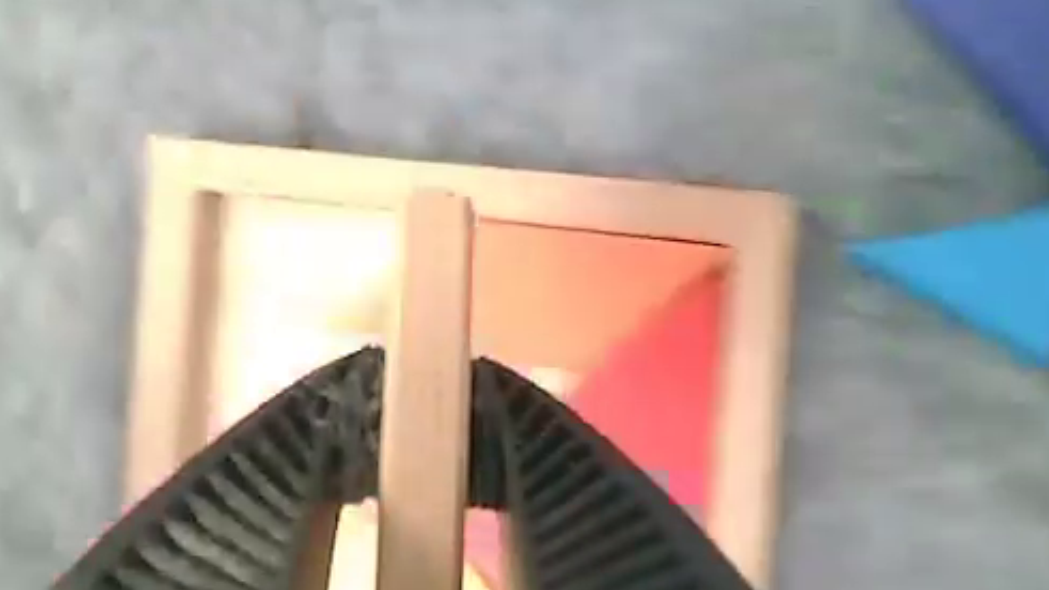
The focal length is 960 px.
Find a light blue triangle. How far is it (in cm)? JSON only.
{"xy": [1020, 268], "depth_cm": 15.7}
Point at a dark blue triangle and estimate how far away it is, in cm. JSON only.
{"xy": [1043, 41], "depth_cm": 15.8}
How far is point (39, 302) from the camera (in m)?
0.21
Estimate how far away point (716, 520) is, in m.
0.17
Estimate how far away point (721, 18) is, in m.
0.18
